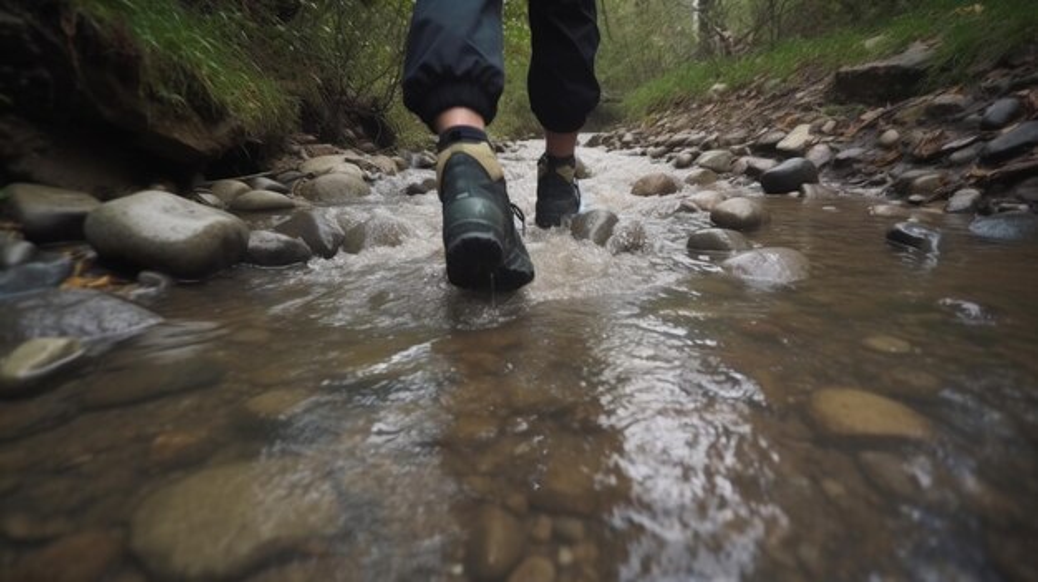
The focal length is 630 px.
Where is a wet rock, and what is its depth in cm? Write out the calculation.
Pixel: (166, 234)
Endpoints: (85, 224), (247, 246)
Size in pixels = √((247 - 85)² + (246 - 224)²) = 163 px
Actual size ≈ 23.9 cm
Distance = focal length · actual size / size in pixels = 630 · 23.9 / 163 = 92.4 cm
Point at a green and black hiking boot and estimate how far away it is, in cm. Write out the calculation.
Pixel: (480, 221)
Endpoints: (458, 141), (498, 289)
Size in pixels = √((498 - 458)² + (289 - 141)²) = 153 px
Actual size ≈ 17.5 cm
Distance = focal length · actual size / size in pixels = 630 · 17.5 / 153 = 72.1 cm
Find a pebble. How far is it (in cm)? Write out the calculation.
Pixel: (866, 417)
Endpoints: (810, 405), (932, 430)
Size in pixels = √((932 - 810)² + (430 - 405)²) = 125 px
Actual size ≈ 9.8 cm
Distance = focal length · actual size / size in pixels = 630 · 9.8 / 125 = 49.4 cm
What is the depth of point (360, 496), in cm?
43.8
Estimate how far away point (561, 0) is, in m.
0.991
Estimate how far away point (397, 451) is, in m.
0.479
